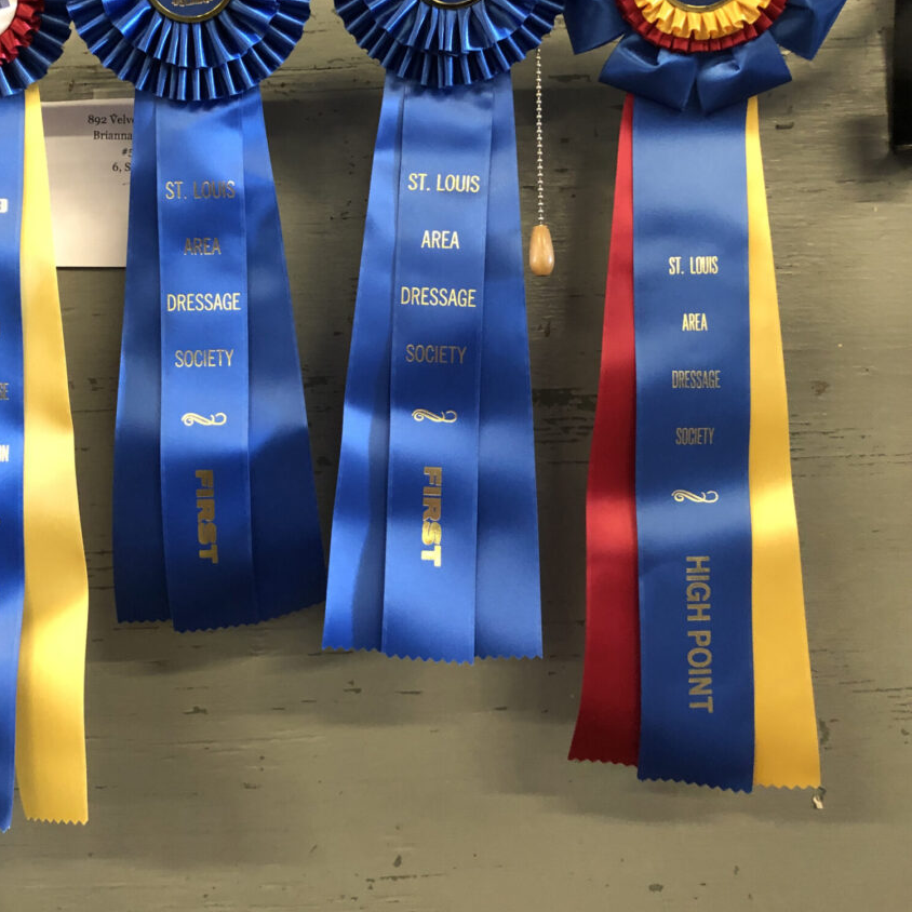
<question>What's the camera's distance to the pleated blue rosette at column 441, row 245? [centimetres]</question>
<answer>approximately 79.2 cm</answer>
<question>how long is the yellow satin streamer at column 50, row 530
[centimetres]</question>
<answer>approximately 43.3 cm</answer>
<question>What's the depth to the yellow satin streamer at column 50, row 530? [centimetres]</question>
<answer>approximately 80.8 cm</answer>
